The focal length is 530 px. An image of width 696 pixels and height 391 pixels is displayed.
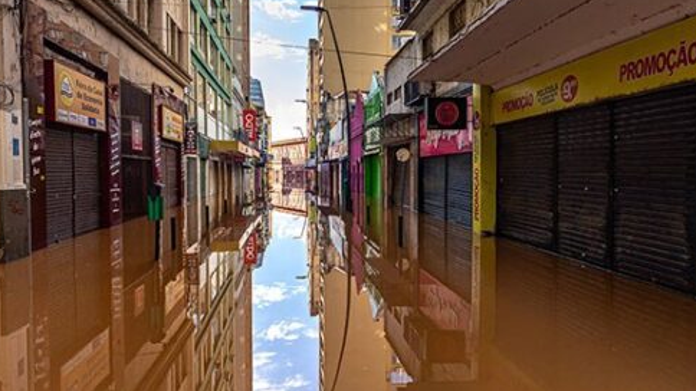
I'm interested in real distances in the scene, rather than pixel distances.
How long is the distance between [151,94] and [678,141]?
1778cm

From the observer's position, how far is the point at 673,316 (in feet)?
20.6

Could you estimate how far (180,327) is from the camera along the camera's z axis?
5.92 m

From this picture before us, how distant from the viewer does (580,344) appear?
5.31 meters

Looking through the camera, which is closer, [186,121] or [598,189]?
[598,189]

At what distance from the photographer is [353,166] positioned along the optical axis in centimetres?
3765

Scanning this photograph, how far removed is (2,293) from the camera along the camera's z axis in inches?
274

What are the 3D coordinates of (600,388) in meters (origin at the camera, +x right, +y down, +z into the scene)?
(1.91, 1.48, 4.23)

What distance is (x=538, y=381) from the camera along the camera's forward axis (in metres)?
4.41

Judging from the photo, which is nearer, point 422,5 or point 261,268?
point 261,268

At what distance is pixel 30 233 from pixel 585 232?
10736 mm

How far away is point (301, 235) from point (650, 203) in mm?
10815

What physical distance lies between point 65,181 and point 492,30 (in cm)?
1025

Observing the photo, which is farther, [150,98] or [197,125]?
[197,125]

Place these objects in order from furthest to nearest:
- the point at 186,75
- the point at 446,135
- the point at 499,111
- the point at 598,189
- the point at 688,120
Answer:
the point at 186,75 → the point at 446,135 → the point at 499,111 → the point at 598,189 → the point at 688,120

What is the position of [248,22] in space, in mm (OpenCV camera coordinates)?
(-11896, -20332, 60867)

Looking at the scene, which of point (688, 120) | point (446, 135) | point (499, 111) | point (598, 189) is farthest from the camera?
point (446, 135)

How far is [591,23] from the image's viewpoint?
8.04m

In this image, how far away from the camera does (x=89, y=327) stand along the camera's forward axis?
5689 mm

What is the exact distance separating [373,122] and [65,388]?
2526 centimetres

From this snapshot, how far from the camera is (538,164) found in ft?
39.0

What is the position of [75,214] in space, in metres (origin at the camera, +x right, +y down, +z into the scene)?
(-7.06, 0.50, 13.05)

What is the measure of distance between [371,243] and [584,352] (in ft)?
30.2
